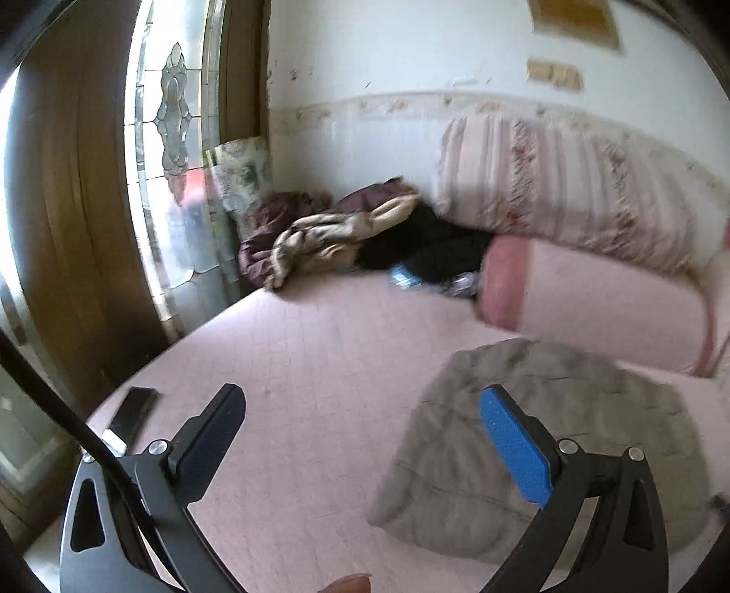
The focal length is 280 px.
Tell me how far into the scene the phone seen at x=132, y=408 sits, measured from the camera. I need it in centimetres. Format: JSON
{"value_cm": 33.1}
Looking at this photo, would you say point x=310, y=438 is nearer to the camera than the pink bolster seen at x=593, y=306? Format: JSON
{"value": true}
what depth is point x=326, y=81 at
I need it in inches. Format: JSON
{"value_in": 32.0}
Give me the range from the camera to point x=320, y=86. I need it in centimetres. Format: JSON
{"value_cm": 83.1}
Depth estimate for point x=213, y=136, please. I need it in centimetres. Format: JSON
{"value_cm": 73.7}
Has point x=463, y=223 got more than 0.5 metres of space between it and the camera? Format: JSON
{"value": true}
